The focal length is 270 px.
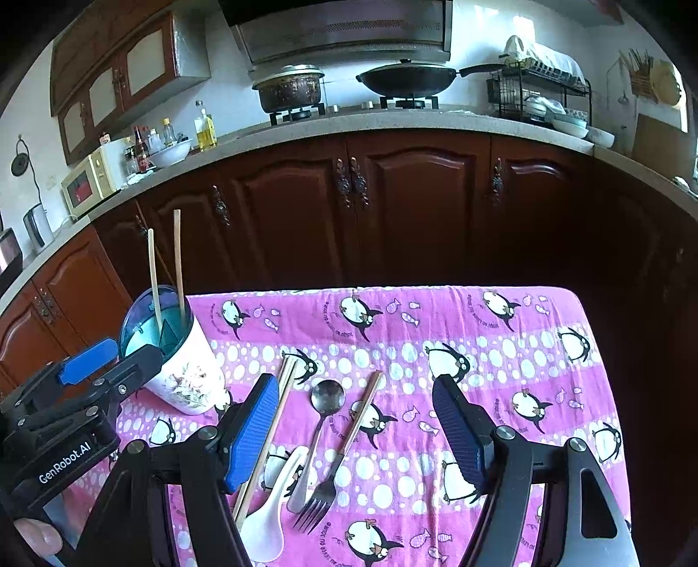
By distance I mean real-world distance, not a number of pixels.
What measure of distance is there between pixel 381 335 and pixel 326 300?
3.43 inches

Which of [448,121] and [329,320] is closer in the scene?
[329,320]

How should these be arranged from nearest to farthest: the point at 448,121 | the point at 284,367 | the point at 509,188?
1. the point at 284,367
2. the point at 448,121
3. the point at 509,188

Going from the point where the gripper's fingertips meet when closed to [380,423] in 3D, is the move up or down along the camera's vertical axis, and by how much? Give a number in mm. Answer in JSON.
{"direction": "down", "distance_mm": 87}

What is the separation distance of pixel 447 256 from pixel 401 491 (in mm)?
736

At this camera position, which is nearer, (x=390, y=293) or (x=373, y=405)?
(x=373, y=405)

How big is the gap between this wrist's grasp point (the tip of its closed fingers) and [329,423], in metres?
0.18

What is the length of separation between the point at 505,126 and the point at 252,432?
801 millimetres

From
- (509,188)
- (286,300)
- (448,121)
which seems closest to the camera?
(286,300)

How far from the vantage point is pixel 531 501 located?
0.17 metres

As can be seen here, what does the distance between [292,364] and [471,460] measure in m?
0.30

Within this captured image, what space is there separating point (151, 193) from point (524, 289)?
108.6 cm

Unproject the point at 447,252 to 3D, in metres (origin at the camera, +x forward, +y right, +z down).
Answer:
(0.800, 0.301, -0.181)

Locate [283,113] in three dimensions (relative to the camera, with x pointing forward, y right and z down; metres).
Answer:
(0.764, -0.250, -0.717)

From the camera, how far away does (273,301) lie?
14.83 inches

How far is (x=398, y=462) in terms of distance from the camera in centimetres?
23.6

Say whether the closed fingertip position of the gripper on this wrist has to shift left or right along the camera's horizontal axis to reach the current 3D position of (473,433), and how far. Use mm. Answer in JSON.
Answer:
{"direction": "right", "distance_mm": 38}

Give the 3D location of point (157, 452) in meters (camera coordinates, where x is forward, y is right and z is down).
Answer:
(0.063, -0.065, 0.048)

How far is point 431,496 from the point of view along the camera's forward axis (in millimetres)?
202

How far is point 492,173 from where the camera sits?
61.0cm

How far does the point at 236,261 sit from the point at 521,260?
995 mm

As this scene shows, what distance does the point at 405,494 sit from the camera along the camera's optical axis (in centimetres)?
20.9

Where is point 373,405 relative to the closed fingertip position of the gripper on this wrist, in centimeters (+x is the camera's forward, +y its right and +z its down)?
(16.2, 2.3, 7.2)

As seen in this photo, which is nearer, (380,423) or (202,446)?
(202,446)

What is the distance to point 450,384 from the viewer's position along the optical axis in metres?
0.10

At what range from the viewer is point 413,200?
700 millimetres

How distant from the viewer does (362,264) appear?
857 mm
